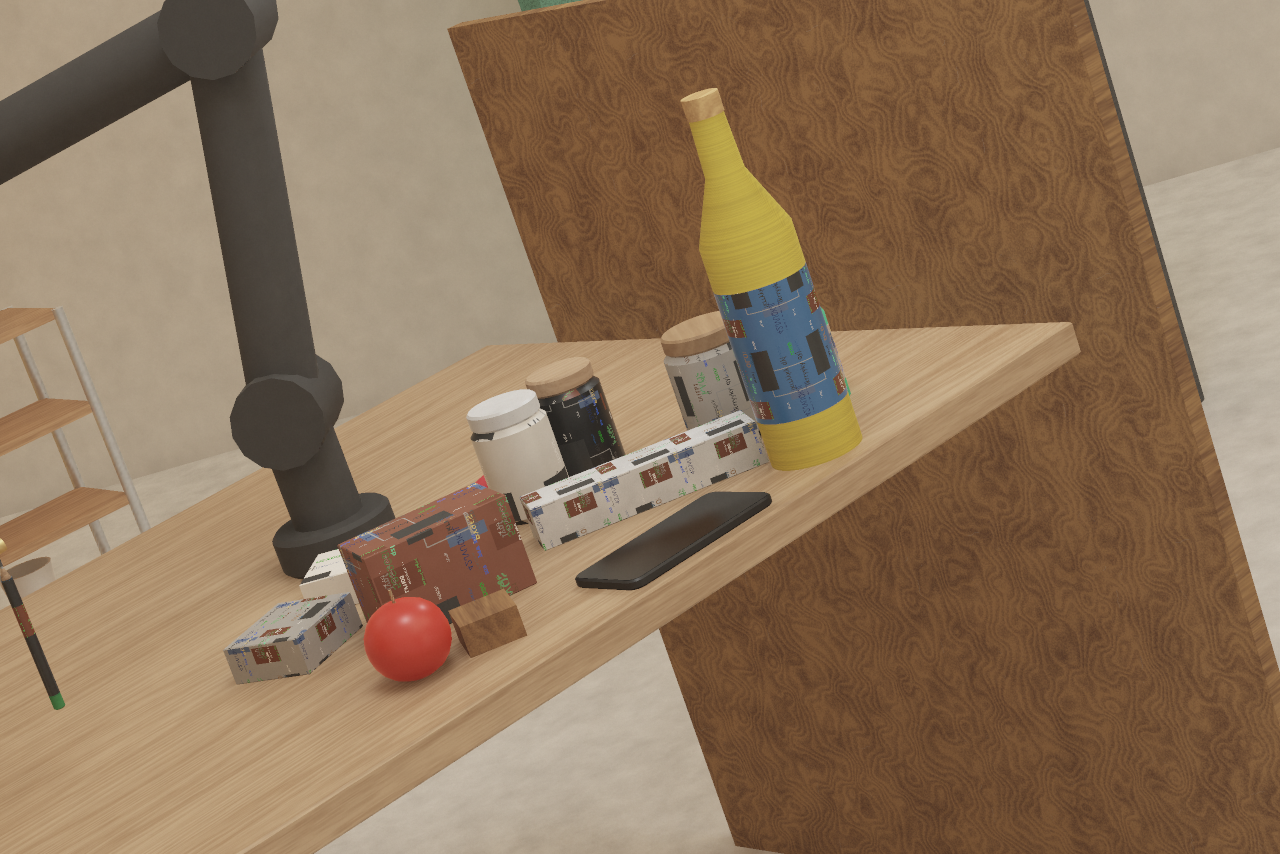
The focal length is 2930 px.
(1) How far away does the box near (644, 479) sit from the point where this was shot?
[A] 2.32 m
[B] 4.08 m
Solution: A
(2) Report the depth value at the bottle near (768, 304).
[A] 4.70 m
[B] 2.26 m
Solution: B
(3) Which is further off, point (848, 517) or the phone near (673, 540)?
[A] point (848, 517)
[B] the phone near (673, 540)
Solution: A
